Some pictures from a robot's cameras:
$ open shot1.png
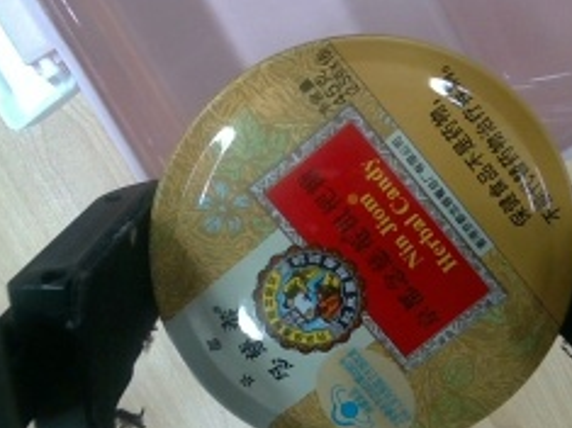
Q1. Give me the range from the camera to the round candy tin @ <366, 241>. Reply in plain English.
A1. The round candy tin @ <366, 241> appears at a camera distance of 0.081 meters.

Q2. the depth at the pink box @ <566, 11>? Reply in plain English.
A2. The estimated depth of the pink box @ <566, 11> from the camera is 0.172 meters.

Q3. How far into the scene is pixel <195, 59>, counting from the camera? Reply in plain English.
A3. Pixel <195, 59> has a depth from the camera of 0.252 meters.

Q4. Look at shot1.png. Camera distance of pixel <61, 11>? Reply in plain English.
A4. Measured from the camera, pixel <61, 11> is 0.137 meters away.

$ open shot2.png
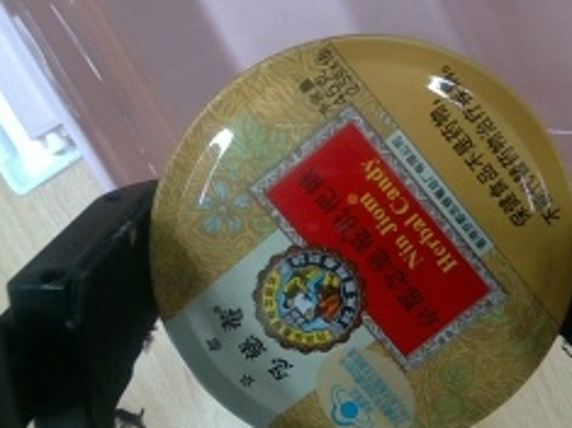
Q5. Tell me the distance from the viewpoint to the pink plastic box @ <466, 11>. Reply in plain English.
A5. By my estimate, the pink plastic box @ <466, 11> is 0.231 meters from the camera.

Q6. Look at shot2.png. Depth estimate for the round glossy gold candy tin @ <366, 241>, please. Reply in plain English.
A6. The distance between the lens and the round glossy gold candy tin @ <366, 241> is 0.082 meters.

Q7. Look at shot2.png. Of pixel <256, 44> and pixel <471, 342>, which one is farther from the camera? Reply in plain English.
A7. Comparing pixel <256, 44> and pixel <471, 342>, the more distant object is pixel <256, 44>.

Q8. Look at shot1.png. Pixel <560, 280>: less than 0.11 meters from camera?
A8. yes

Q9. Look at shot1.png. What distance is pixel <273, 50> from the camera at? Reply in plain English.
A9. The camera is separated from pixel <273, 50> by 0.254 meters.

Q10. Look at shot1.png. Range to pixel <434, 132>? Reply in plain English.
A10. Along the camera's viewing axis, pixel <434, 132> is 0.079 meters out.

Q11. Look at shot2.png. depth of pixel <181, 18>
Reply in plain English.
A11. The range from the camera to pixel <181, 18> is 0.239 meters.

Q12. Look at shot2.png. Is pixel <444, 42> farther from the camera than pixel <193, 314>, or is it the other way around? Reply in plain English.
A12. Comparing pixel <444, 42> with pixel <193, 314>, the object at greater depth is pixel <444, 42>.

